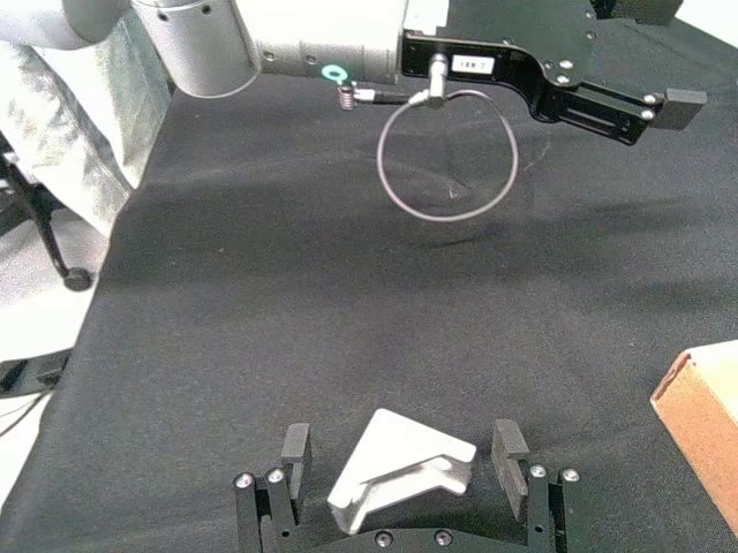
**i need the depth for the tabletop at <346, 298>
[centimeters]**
I'd estimate 26.3 cm.

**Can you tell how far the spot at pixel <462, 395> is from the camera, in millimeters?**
I'd say 217 mm.

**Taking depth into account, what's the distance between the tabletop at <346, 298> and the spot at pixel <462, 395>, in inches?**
Best guess: 3.4 in.

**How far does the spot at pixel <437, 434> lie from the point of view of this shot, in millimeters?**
The depth is 169 mm.

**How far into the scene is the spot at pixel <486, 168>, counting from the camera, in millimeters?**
It's 341 mm away.

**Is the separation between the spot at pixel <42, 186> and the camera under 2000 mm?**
yes

